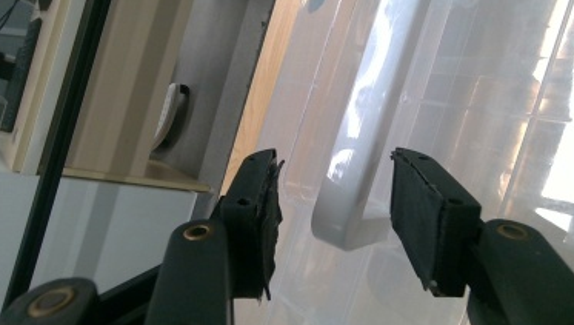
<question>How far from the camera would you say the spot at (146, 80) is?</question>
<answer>around 4.3 feet</answer>
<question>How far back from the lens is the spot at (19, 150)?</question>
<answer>around 3.7 feet</answer>
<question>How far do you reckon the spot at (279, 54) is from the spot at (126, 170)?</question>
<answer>around 3.5 feet</answer>
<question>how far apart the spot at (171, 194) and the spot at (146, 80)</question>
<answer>around 1.6 feet</answer>
